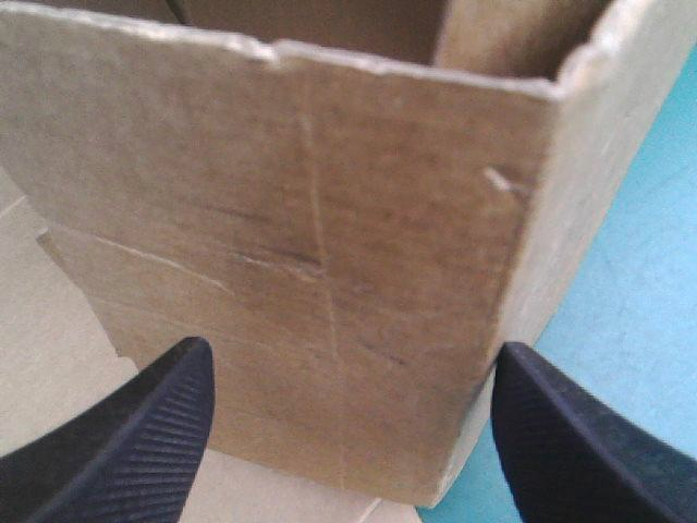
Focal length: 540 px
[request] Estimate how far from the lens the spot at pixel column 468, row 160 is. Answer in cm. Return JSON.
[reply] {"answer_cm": 7.6}
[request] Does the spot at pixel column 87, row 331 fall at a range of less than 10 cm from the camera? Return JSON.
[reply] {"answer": false}
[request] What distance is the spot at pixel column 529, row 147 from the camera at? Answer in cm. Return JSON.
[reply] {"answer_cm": 7.1}
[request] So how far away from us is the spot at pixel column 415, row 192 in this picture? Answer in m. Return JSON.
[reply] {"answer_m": 0.083}
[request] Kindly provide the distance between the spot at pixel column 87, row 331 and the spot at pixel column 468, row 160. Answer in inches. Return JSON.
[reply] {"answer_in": 10.2}
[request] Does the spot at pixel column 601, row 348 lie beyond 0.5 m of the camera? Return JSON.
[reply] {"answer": false}
